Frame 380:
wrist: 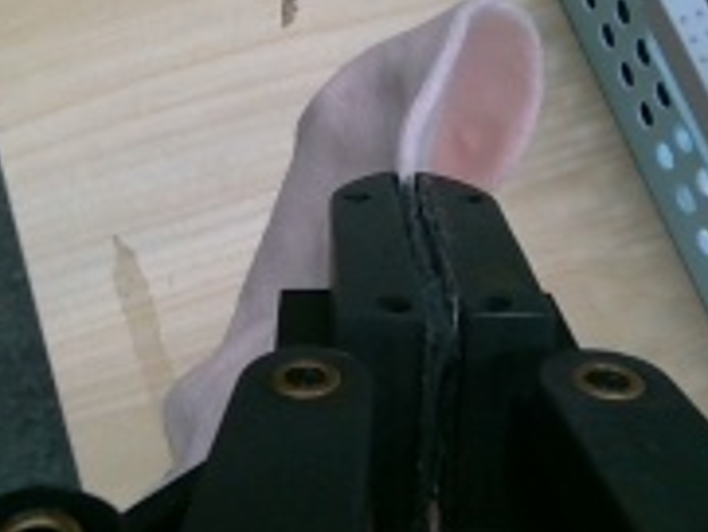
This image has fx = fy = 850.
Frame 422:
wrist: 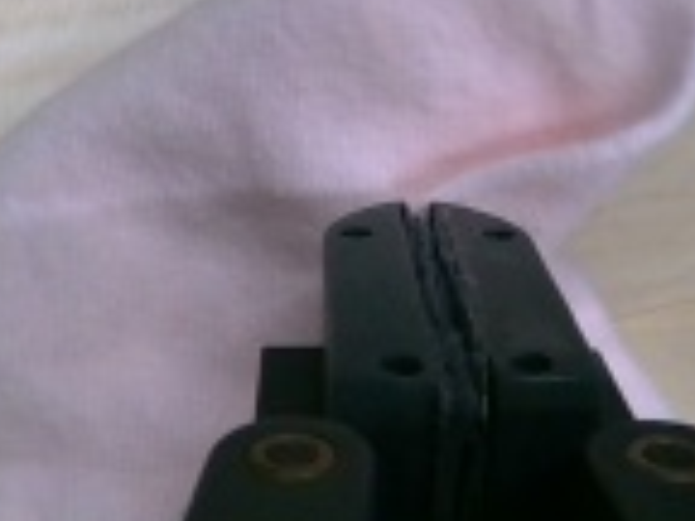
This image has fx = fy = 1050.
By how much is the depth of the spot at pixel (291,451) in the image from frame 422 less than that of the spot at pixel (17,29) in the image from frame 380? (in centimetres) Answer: 21.8 centimetres
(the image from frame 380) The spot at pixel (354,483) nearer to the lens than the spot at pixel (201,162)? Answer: yep
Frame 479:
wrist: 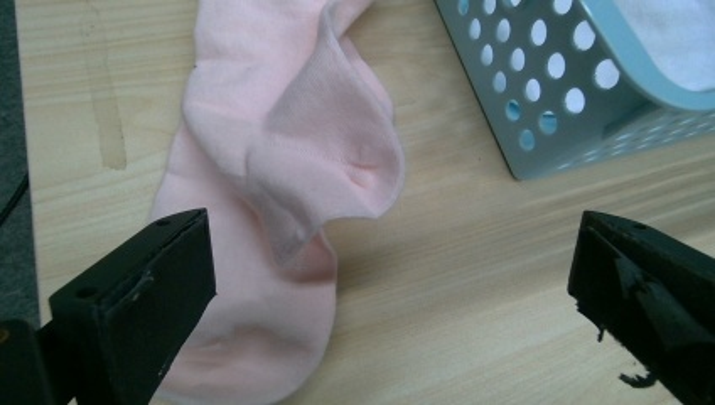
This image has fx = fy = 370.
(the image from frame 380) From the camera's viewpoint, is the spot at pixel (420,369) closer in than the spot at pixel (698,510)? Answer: nope
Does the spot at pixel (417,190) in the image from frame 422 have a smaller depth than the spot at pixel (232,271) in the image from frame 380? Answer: yep
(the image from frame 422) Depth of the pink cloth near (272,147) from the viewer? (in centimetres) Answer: about 11.3 centimetres
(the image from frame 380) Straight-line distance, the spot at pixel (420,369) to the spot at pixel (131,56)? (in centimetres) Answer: about 24.0 centimetres
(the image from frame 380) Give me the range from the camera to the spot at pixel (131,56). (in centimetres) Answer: about 29.2 centimetres
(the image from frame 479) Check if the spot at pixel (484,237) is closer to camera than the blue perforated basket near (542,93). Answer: nope
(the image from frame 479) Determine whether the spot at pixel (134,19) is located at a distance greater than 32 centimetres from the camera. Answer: nope
